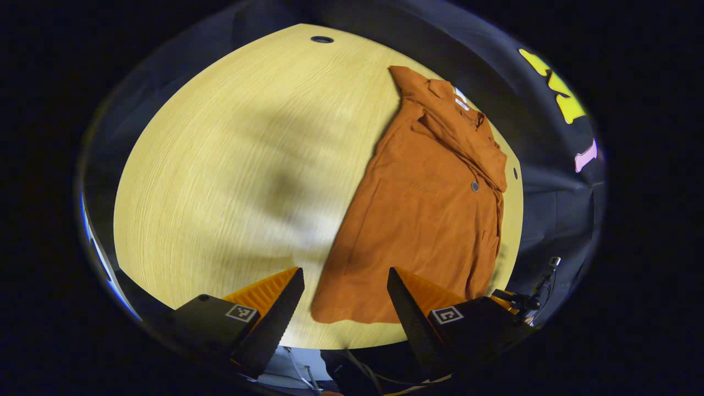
depth to point [214, 170]	16 cm
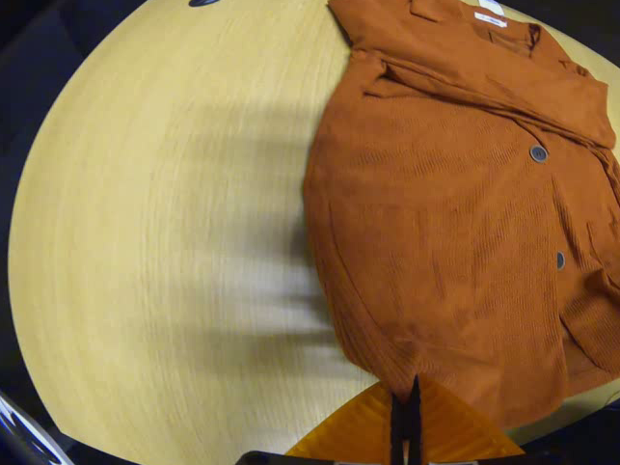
depth to point [390, 457]	7 cm
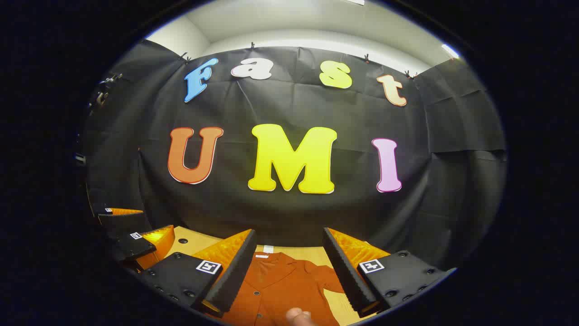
depth to point [353, 124]	63 cm
